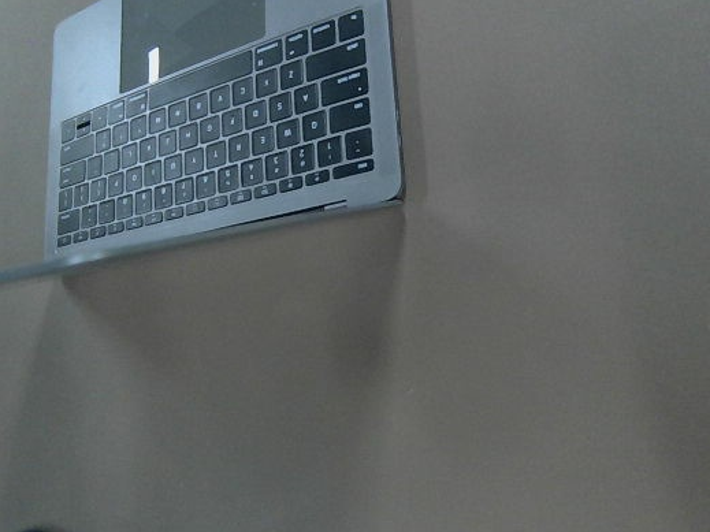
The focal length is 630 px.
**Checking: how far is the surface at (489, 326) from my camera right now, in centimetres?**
31.3 centimetres

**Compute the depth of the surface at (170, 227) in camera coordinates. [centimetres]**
41.9 centimetres

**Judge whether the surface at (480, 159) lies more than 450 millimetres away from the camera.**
No

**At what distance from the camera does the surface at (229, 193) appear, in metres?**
0.397 metres

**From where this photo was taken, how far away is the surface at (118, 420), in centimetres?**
43.4 centimetres

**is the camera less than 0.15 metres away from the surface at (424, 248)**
No

